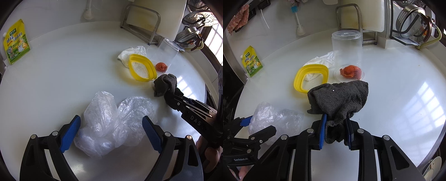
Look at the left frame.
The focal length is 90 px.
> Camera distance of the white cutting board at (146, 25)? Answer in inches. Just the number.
11
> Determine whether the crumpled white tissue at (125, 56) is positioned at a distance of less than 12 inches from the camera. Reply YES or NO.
YES.
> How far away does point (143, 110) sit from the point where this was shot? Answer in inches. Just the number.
6
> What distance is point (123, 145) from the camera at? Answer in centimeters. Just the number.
11
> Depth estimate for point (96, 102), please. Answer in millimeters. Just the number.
103
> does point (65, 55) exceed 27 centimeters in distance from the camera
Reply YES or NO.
NO.
